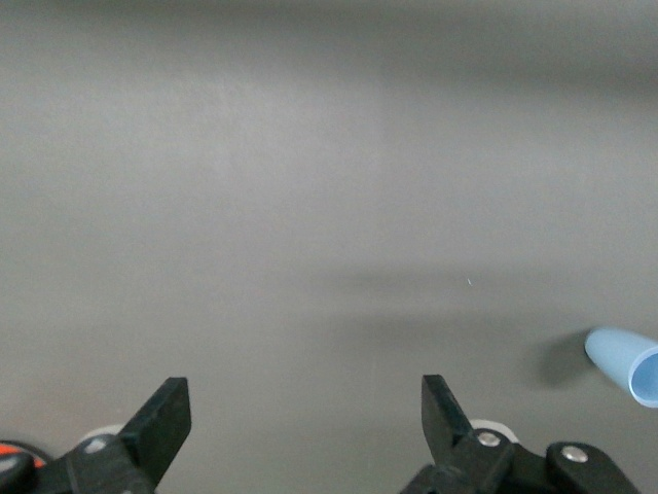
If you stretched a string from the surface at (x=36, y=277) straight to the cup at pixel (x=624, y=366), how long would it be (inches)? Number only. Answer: 31.6
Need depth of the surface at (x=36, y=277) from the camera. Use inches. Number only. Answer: 21.5
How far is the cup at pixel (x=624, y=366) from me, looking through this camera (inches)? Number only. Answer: 20.5
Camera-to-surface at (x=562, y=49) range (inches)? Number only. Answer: 20.5
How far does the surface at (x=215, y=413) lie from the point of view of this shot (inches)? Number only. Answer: 23.3
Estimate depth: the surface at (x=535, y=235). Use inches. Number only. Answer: 22.3
